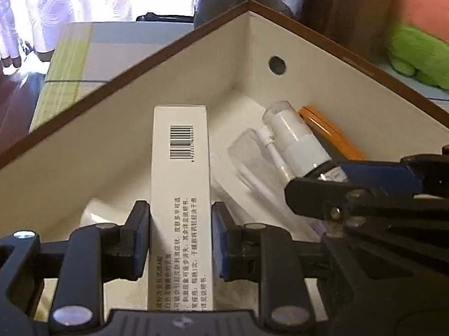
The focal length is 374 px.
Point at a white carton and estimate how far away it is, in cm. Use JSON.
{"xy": [180, 196], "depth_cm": 14.9}
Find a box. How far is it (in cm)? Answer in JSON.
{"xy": [93, 122], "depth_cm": 25.2}
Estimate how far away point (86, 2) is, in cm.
140.2
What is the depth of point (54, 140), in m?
0.230
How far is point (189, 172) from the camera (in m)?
0.155
